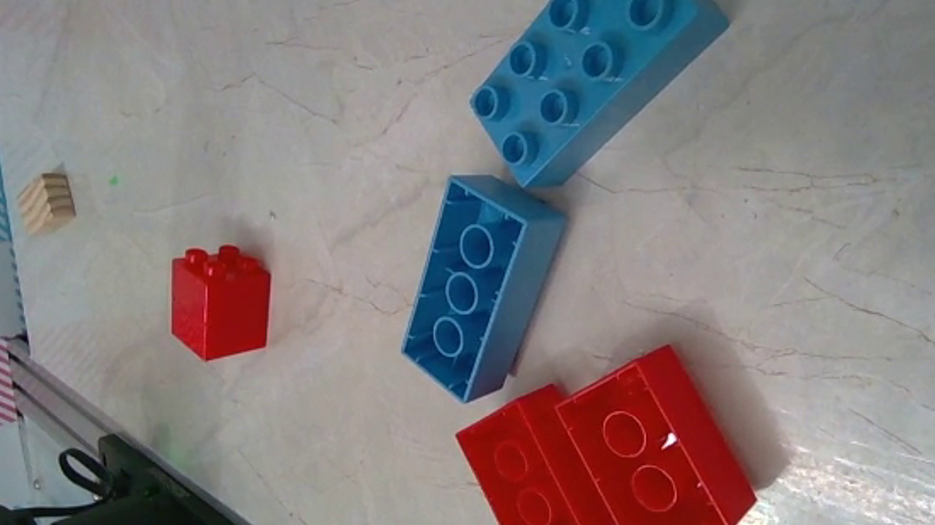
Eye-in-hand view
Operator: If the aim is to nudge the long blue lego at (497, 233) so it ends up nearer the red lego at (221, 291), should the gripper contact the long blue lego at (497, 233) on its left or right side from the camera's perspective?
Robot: right
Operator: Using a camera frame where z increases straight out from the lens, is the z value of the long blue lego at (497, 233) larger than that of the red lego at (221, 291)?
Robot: no
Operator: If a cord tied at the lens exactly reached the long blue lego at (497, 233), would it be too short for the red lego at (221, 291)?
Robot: yes
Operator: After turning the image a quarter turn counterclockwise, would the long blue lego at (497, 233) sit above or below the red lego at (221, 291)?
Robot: above
